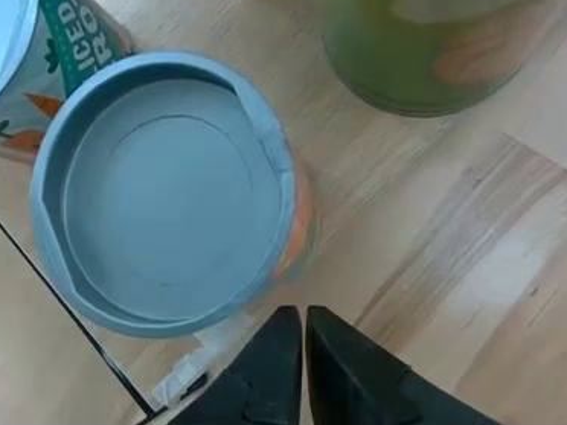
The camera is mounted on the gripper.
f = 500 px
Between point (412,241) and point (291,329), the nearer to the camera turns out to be point (291,329).
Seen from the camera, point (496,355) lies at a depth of 20.1cm.
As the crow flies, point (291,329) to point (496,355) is 14.5cm.
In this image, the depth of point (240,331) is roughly 21.9cm.
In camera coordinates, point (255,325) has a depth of 21.8cm.
